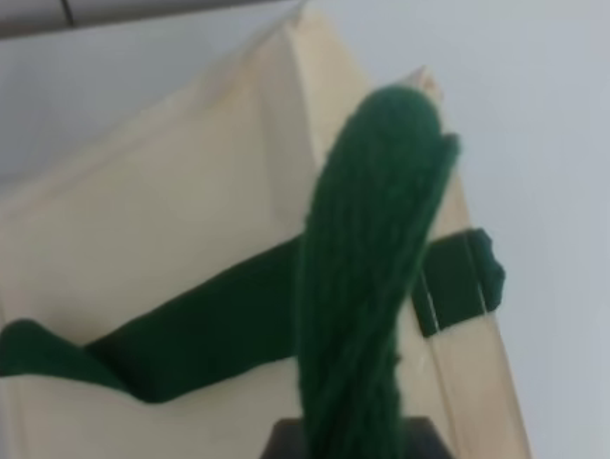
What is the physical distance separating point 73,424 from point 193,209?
10.5 centimetres

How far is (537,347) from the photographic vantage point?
40.2 centimetres

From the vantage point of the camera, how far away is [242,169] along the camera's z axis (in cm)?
38.5

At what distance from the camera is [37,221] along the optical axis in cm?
39.4

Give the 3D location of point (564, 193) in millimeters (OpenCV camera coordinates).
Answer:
(131, -18, 430)

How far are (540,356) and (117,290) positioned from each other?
0.199m

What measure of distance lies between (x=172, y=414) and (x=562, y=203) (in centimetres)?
21.9

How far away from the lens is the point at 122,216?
0.388m

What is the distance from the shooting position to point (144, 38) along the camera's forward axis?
0.438 metres

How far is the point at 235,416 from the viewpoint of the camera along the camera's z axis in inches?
13.92

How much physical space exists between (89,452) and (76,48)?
0.198m

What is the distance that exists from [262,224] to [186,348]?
2.49 inches

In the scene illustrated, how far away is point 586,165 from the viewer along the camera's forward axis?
437 millimetres

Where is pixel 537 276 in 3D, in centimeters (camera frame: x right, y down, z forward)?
(11.4, 2.3, 41.4)

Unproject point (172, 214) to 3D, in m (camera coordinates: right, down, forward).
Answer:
(-0.059, -0.007, 0.384)

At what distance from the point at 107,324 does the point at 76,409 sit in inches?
1.49

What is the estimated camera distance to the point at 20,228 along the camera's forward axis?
0.394m

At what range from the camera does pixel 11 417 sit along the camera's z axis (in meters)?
0.367
